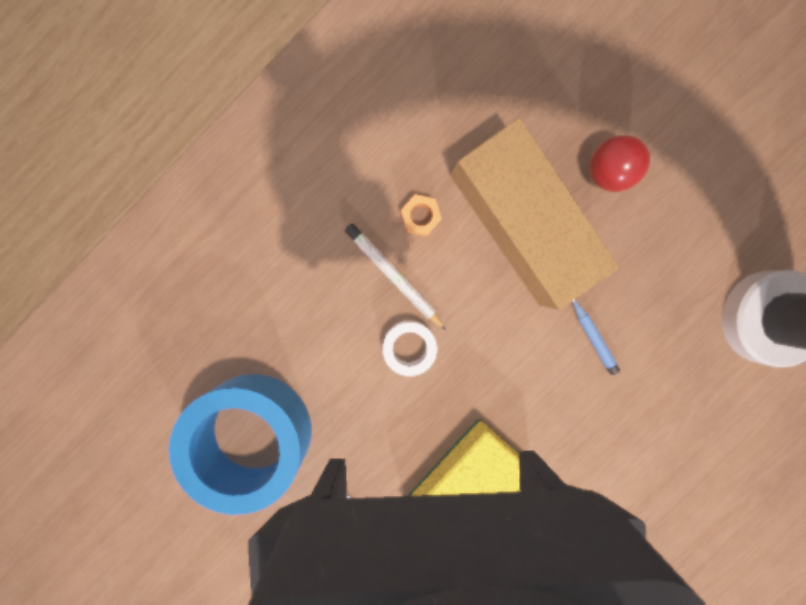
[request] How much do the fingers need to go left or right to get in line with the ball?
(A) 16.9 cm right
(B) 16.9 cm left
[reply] (A)
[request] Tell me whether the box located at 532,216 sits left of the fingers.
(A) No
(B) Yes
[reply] (A)
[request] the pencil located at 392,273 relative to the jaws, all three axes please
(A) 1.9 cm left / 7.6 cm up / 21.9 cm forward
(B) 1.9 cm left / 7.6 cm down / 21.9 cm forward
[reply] (A)
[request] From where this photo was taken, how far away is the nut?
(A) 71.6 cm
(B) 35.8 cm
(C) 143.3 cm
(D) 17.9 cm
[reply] (B)
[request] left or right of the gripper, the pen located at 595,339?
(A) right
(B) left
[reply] (A)
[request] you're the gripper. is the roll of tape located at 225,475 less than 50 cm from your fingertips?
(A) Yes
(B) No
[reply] (A)
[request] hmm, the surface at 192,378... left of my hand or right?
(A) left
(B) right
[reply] (A)
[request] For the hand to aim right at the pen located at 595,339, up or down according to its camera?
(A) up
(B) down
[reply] (A)
